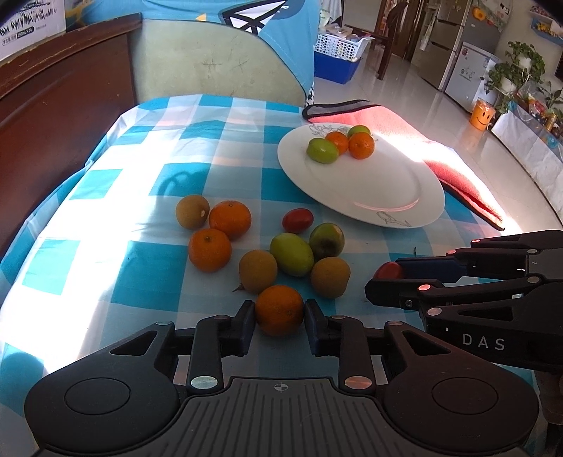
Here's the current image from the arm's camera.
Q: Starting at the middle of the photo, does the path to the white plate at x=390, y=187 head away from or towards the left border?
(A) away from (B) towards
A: (A)
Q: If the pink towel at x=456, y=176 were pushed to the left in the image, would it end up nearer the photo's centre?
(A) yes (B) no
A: (A)
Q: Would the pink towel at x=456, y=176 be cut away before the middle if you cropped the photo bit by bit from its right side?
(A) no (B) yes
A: (B)
